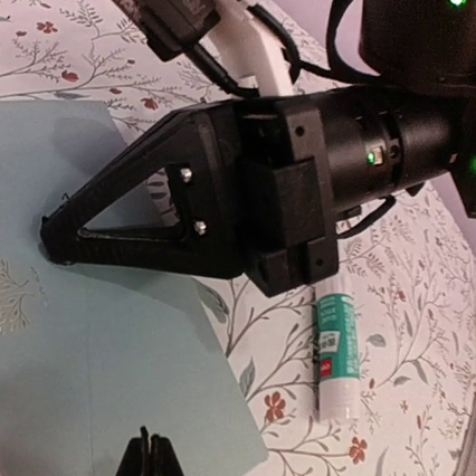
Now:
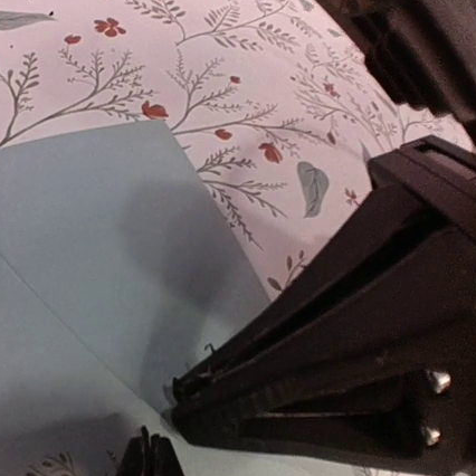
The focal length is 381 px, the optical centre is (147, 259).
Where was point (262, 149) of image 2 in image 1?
[142, 101]
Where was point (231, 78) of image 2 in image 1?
[128, 61]
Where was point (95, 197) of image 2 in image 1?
[27, 115]
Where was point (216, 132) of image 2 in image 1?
[110, 89]
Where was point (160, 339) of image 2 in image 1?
[59, 187]
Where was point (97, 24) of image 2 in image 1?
[38, 25]
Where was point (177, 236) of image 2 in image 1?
[75, 139]
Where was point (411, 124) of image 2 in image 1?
hidden
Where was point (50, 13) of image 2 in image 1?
[8, 17]
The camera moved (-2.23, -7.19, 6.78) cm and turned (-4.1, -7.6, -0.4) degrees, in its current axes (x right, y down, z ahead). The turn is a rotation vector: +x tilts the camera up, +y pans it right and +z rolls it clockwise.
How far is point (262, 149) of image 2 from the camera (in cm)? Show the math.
Same point in image 1: (142, 101)
Lens distortion: too large to triangulate
Depth: about 16.0 cm
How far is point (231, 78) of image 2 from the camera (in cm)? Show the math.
Same point in image 1: (128, 61)
Lens distortion: too large to triangulate
Depth: about 17.6 cm
